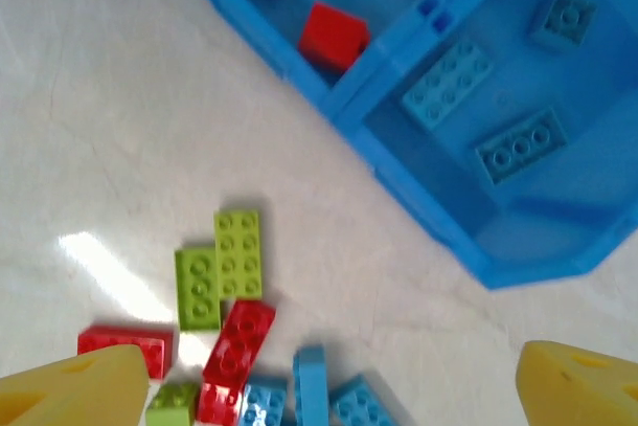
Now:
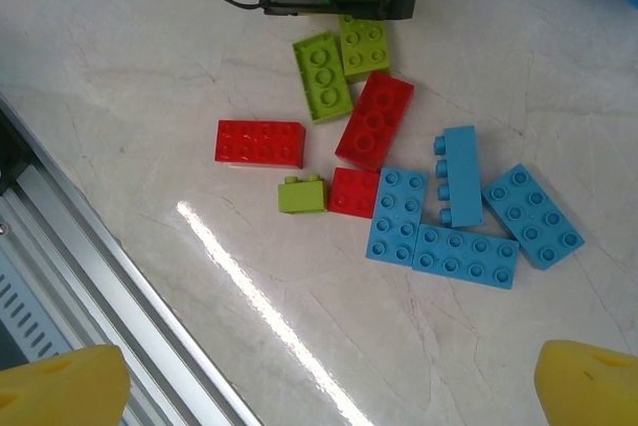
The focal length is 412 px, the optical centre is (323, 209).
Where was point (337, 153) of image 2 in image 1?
[204, 373]
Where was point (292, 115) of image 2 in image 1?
[159, 317]
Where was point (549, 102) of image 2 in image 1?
[392, 318]
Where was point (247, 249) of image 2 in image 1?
out of view
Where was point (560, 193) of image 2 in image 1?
[395, 393]
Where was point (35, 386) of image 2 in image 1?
on the gripper
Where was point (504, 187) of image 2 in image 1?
[349, 403]
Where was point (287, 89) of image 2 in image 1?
[152, 291]
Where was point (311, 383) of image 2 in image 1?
out of view
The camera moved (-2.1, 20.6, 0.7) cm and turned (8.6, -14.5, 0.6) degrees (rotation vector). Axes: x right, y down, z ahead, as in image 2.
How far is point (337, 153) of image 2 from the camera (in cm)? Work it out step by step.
Same point in image 1: (204, 373)
Lens distortion: small
With the camera's turn undone = (204, 373) rotated by (-8.6, 14.5, -0.6) degrees = (309, 442)
Parallax in y = 442 − 153 = 289 px
Pixels from centre = 442 − 209 = 233 px
Depth = (focal length × move down − pixels from centre × move ahead) ÷ parallax = (412 × 20.6 − 233 × 0.7) ÷ 289 = (8487.2 − 163.1) ÷ 289 = 8324.1 ÷ 289 = 28.8 cm
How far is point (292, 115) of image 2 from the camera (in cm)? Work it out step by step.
Same point in image 1: (159, 317)
Lens distortion: small
With the camera's turn undone = (159, 317) rotated by (-8.6, 14.5, -0.6) degrees = (267, 378)
Parallax in y = 378 − 115 = 263 px
Pixels from centre = 378 − 209 = 169 px
Depth = (focal length × move down − pixels from centre × move ahead) ÷ parallax = (412 × 20.6 − 169 × 0.7) ÷ 263 = (8487.2 − 118.3) ÷ 263 = 8368.9 ÷ 263 = 31.8 cm
